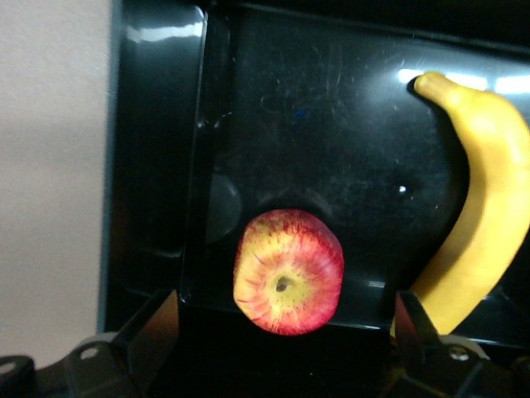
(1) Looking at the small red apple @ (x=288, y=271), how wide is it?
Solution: approx. 6.2 cm
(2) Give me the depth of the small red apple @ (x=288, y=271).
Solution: approx. 20.5 cm
